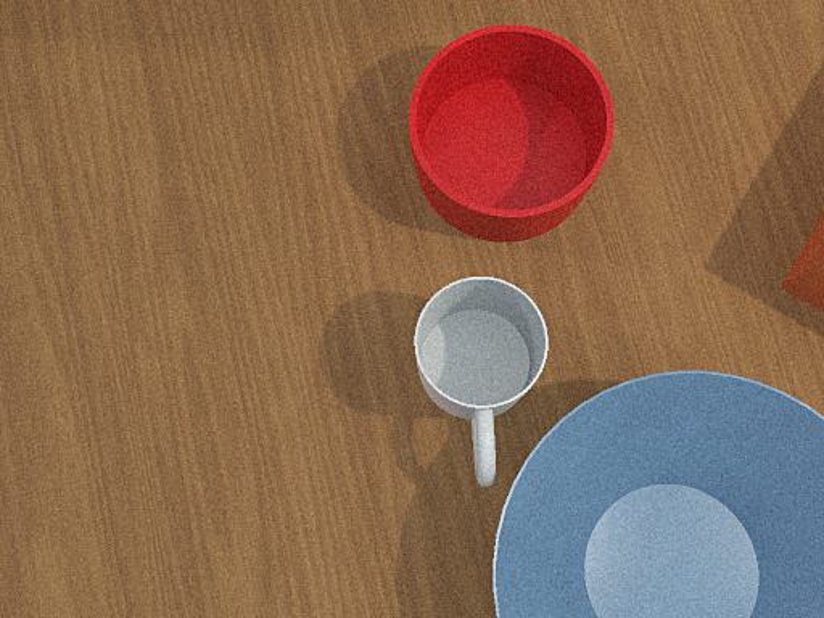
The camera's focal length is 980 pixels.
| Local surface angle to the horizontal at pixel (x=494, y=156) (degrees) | 0° |
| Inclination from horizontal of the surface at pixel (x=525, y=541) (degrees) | 51° |
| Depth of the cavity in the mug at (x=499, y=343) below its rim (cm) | 7.6 cm |
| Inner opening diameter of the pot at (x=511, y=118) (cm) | 11.4 cm |
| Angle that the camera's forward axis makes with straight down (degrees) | 12° |
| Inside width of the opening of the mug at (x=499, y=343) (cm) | 7.1 cm |
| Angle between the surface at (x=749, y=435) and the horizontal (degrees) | 50° |
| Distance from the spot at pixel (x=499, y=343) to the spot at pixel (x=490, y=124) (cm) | 14.7 cm |
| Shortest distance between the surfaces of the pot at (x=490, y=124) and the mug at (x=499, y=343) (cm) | 4.1 cm |
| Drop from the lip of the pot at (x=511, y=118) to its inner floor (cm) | 6.1 cm |
